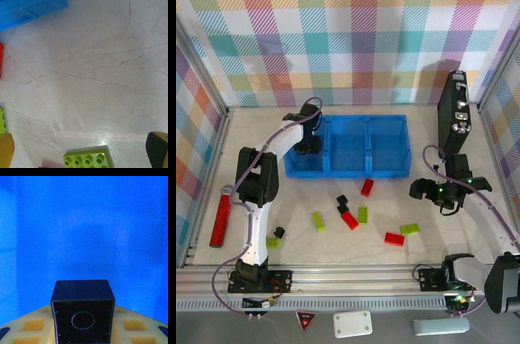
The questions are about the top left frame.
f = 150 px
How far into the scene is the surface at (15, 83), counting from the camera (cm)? 23.4
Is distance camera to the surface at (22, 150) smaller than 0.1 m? No.
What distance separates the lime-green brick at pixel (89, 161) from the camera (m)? 0.193
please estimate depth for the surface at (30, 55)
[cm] 21.7
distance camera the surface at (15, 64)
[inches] 9.0
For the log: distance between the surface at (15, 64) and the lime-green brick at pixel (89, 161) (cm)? 18.0
